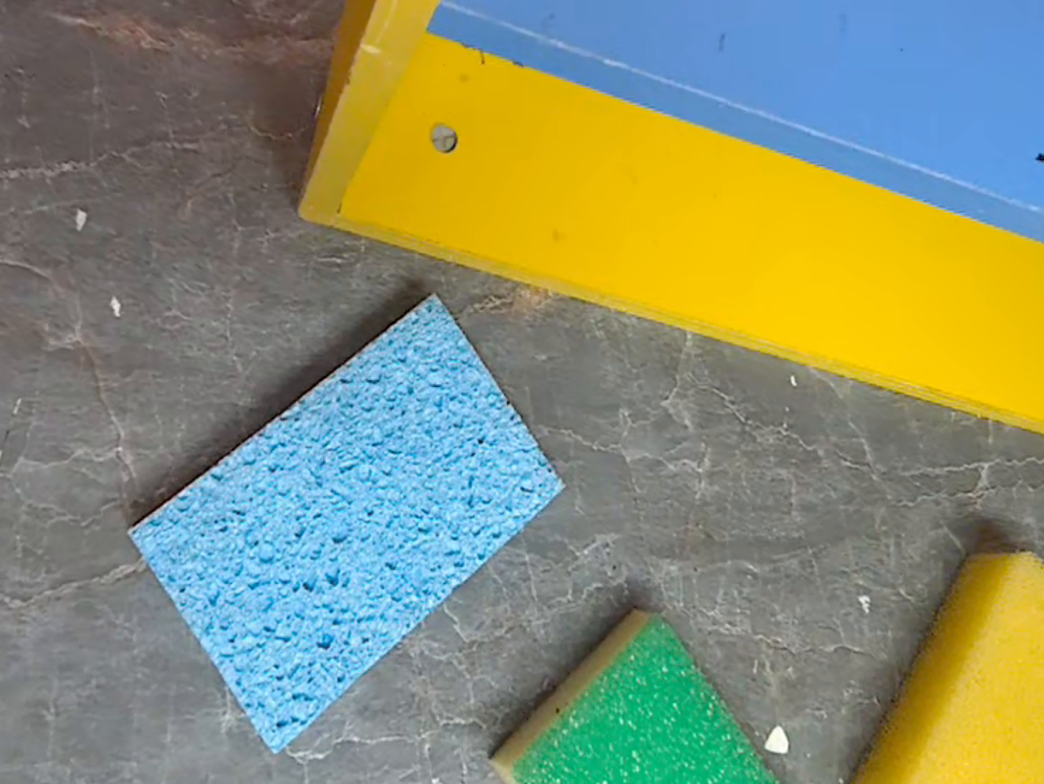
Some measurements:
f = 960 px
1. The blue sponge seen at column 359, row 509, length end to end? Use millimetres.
I make the blue sponge seen at column 359, row 509 about 119 millimetres.
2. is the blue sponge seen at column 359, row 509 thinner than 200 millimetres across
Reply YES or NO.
YES.
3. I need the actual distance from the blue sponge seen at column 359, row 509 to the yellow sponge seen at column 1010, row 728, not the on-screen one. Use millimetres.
Close to 237 millimetres.
